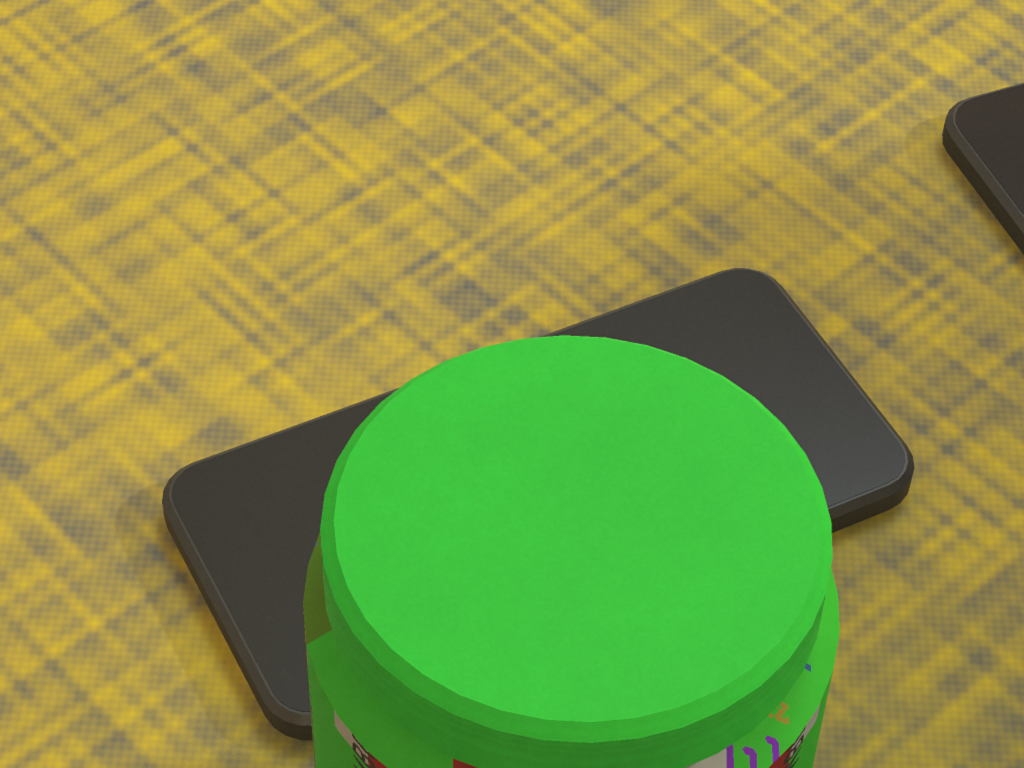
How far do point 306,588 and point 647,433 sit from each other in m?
0.056

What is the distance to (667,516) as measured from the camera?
355 mm

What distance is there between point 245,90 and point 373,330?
82 millimetres

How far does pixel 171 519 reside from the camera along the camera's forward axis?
486mm

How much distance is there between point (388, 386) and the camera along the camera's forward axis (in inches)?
20.46

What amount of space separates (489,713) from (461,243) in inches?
8.99

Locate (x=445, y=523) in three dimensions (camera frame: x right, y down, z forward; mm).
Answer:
(-10, 20, 353)

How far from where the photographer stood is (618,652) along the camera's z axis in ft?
1.112

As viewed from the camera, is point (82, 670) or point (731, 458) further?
point (82, 670)

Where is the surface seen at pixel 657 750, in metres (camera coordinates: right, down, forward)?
(0.020, 0.050, 0.336)

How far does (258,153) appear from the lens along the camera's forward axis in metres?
0.565

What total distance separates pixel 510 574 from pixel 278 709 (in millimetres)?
123

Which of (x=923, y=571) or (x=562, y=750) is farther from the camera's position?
(x=923, y=571)

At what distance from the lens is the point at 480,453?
1.186 feet

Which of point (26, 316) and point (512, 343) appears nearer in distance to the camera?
point (512, 343)

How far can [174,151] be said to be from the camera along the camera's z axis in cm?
56.5

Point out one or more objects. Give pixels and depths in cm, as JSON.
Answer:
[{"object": "jar", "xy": [570, 571], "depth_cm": 34.8}]

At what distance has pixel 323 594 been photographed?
0.365 metres
